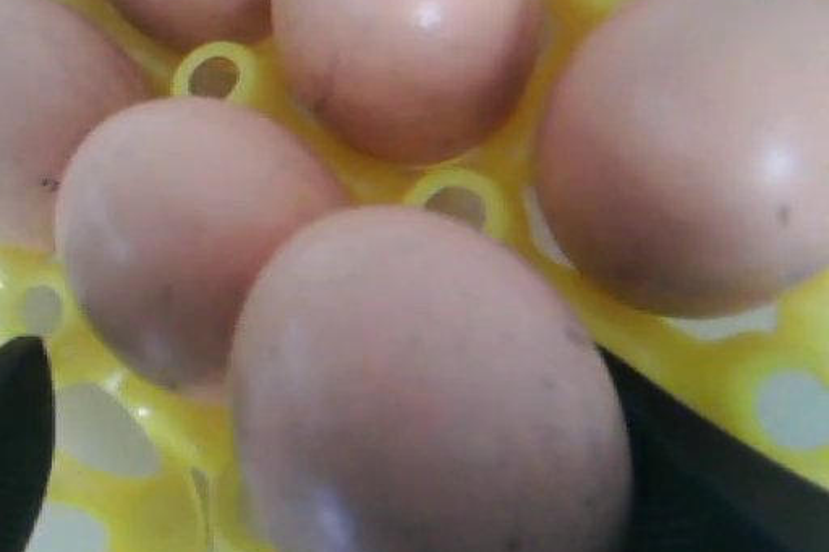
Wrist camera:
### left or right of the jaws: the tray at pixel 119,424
Left, judging by the image.

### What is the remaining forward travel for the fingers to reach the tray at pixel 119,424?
The tray at pixel 119,424: 0.012 meters.

